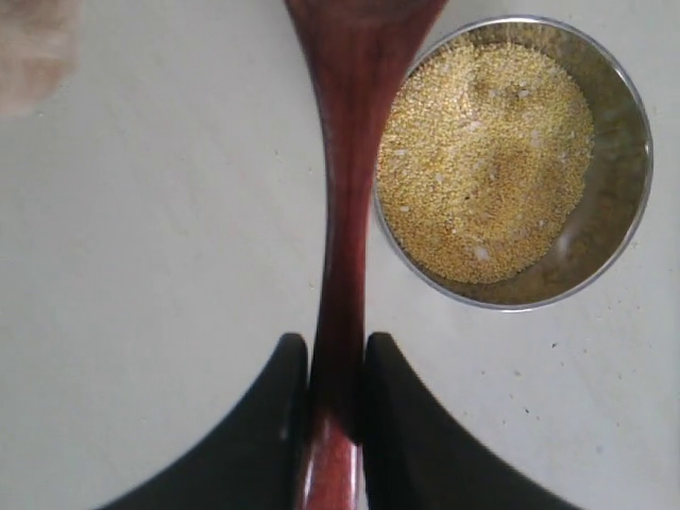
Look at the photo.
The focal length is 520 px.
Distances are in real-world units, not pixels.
Measured point to point, the point at <659, 26> and the point at <69, 483> are 44.0 centimeters apart.
Between the point at <72, 419> and the point at <401, 98>, the distance is 25.5 centimeters.
The vector from the point at <300, 202> to the point at <104, 215> has a length of 10.8 centimeters.
The z-distance from the camera to the point at <300, 202> is 30.3 centimeters.
From the viewpoint of this photo, the point at <118, 129> is 28.8 centimeters away.
